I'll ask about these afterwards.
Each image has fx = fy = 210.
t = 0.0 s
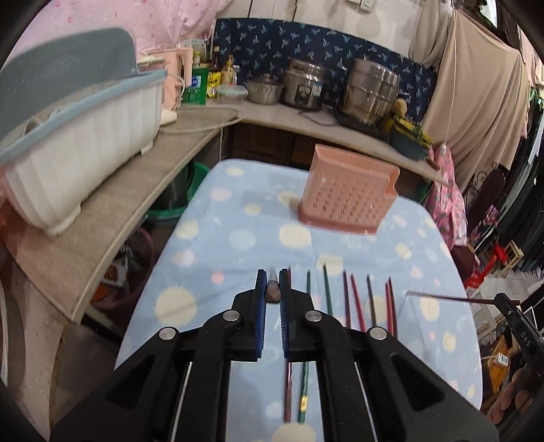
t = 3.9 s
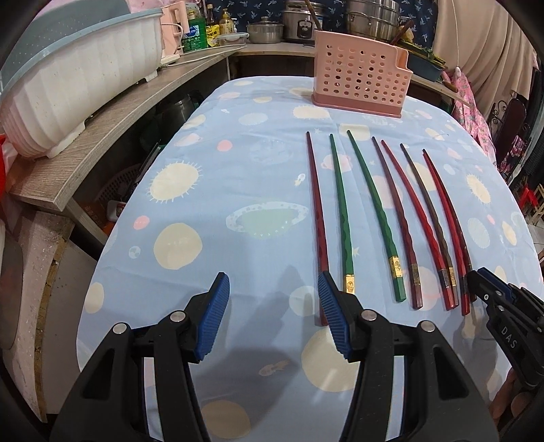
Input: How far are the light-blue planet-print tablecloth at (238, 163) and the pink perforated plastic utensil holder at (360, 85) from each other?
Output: ~264 mm
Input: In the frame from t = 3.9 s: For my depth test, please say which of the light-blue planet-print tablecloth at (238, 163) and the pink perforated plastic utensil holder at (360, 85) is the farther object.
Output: It's the pink perforated plastic utensil holder.
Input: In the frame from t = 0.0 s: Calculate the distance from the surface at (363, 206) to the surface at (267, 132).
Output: About 638 mm apart.
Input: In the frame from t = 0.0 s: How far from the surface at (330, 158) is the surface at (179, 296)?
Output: They're about 349 mm apart.
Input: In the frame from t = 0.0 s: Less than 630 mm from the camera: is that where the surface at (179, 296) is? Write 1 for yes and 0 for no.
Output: 1
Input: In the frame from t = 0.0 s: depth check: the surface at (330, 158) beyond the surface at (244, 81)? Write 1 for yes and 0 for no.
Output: 0
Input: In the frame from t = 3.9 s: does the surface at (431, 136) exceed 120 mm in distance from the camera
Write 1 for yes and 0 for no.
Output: 1
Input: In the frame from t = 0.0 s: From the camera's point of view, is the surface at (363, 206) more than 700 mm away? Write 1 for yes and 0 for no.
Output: 0
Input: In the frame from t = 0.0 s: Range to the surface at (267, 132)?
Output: Maybe 864 mm.
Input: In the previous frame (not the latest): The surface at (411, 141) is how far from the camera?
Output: About 760 mm from the camera.
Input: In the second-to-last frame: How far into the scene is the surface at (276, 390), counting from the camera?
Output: Maybe 195 mm.
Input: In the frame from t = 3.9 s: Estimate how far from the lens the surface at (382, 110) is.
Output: Looks like 320 mm.
